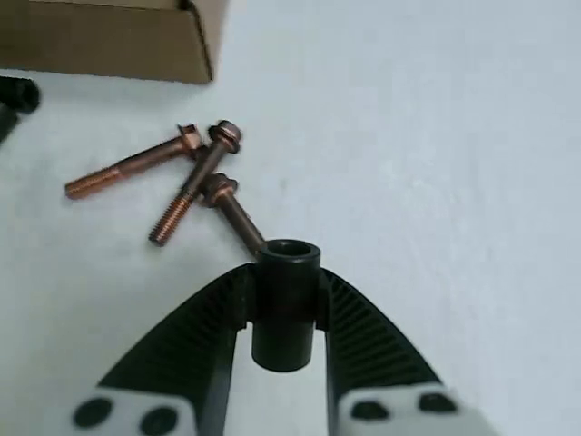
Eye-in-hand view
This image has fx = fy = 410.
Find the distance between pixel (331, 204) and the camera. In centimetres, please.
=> 21.9 cm
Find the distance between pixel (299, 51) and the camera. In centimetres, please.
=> 26.5 cm
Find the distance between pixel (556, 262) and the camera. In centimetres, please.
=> 21.1 cm
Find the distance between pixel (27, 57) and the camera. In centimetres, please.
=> 23.8 cm
